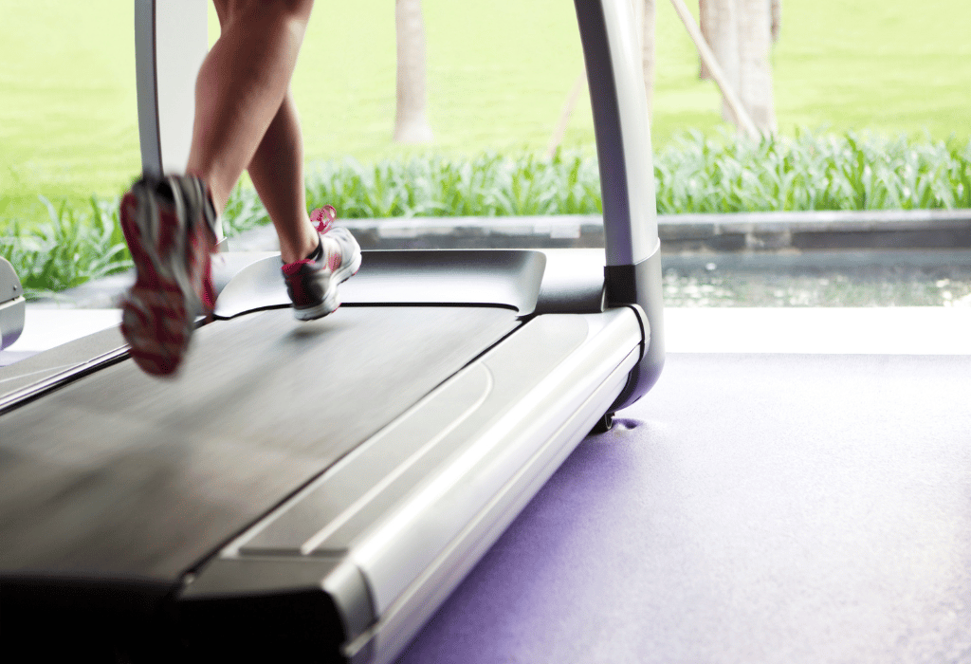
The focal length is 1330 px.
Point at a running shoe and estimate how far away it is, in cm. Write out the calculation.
Location: (167, 267)
Opposite edges: (159, 374), (174, 175)
Span in pixels = sqrt((174 - 159)^2 + (374 - 175)^2) = 200 px
True span ≈ 26.0 cm
Depth = focal length * true span / span in pixels = 1330 * 26.0 / 200 = 172.9 cm
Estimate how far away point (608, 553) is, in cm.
189.9
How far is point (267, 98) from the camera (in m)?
1.893
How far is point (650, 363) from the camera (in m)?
2.322
